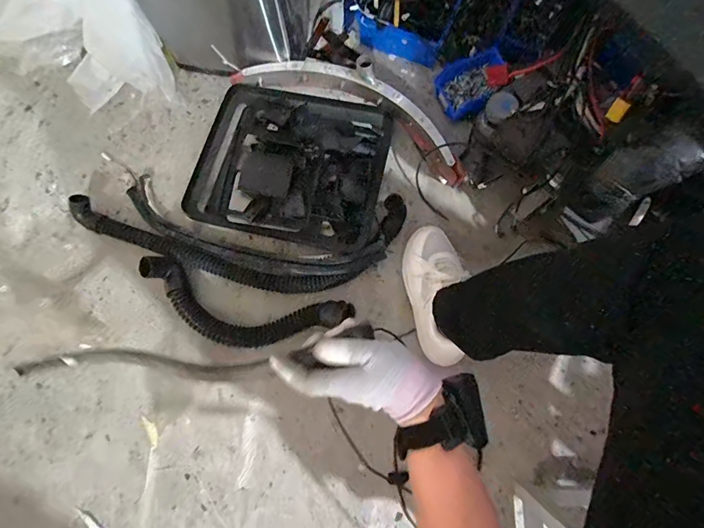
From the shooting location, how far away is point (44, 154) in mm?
879

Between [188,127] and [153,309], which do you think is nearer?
[153,309]

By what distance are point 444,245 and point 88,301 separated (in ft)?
2.395

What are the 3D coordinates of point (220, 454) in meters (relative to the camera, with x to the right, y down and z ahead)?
(-0.244, 0.353, 0.725)

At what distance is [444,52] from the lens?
868 millimetres

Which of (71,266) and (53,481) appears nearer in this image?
(53,481)

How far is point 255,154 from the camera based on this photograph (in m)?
0.798

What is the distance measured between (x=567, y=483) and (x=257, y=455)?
55.9cm

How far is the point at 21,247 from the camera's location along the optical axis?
82.1cm

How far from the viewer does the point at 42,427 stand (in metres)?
0.734

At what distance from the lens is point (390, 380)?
1.164 ft

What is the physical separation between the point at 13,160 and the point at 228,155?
1.669 feet

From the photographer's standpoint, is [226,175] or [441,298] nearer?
[441,298]

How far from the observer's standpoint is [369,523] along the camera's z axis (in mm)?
697

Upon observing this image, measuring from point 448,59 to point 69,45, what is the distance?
33.84 inches

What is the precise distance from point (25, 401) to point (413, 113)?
3.117 feet

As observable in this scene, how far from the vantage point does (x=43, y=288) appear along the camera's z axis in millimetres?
805

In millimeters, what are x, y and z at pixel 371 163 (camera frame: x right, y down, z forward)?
(39, -205, 802)

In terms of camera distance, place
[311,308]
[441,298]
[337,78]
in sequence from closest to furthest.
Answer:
[441,298] → [311,308] → [337,78]

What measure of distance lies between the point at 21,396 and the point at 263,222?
56.5cm

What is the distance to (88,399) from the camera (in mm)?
747

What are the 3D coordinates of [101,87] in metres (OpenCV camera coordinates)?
(-0.567, -0.400, 0.883)

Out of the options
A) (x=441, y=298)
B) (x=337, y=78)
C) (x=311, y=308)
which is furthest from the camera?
(x=337, y=78)
